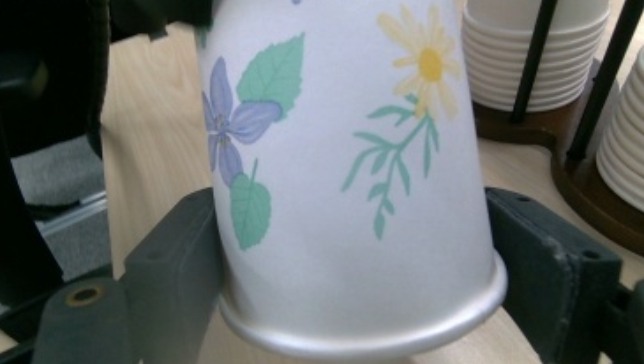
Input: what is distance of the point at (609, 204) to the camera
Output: 16.5 centimeters.
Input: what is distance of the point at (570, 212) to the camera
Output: 17.8 centimeters.
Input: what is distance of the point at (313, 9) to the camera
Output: 5.4 centimeters.
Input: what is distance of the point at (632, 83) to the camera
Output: 15.2 centimeters.
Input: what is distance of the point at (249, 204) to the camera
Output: 6.3 centimeters.
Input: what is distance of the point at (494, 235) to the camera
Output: 8.2 centimeters.
